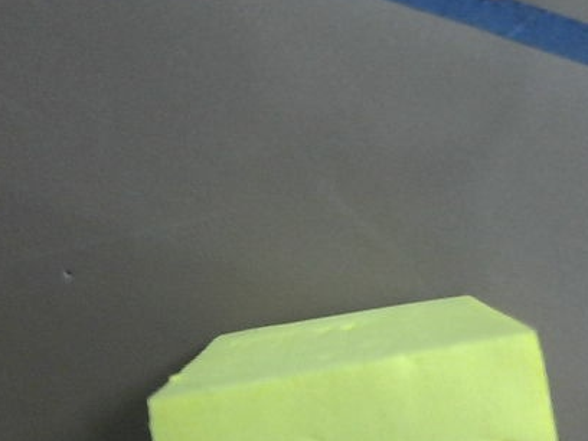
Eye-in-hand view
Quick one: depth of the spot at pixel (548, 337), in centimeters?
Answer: Approx. 16.2 centimeters.
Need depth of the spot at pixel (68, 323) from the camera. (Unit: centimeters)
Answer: Approx. 17.2 centimeters.
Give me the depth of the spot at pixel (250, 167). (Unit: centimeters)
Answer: Approx. 16.9 centimeters.
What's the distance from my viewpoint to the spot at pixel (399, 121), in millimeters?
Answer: Approx. 166 millimeters.
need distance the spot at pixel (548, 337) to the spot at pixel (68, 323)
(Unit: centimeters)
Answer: Approx. 12.0 centimeters.
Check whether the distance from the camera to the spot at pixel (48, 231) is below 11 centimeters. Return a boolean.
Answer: False
